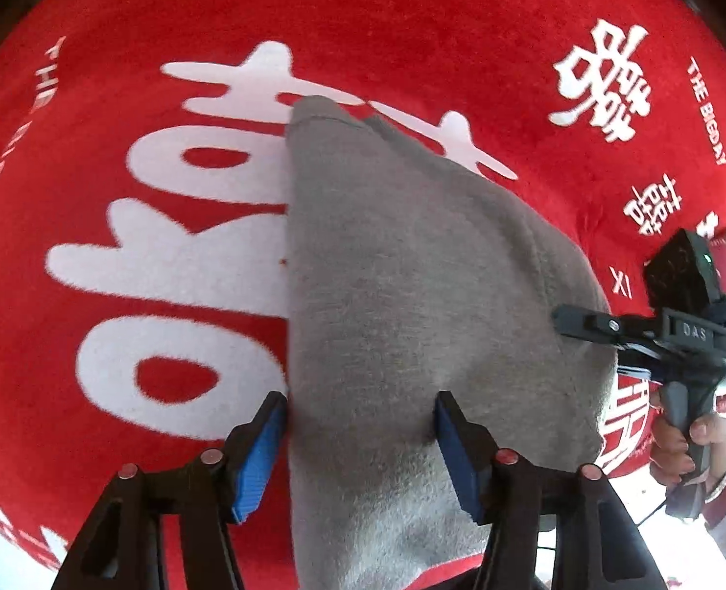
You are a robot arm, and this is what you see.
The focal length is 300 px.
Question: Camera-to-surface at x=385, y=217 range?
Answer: 13.0 centimeters.

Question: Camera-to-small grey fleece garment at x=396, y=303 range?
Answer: 11.9 centimeters.

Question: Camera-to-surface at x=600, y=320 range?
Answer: 14.2 centimeters.

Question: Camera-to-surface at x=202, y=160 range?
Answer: 16.3 centimeters.

